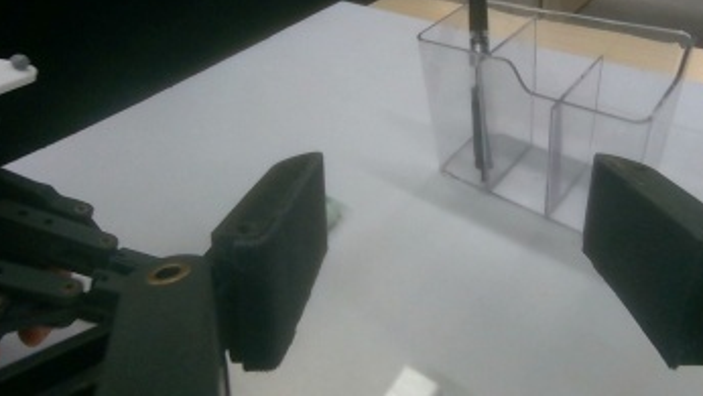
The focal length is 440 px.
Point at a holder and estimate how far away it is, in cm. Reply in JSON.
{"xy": [553, 112], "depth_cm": 20.9}
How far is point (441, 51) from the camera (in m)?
0.240
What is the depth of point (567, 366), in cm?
19.8
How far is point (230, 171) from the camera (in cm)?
34.2
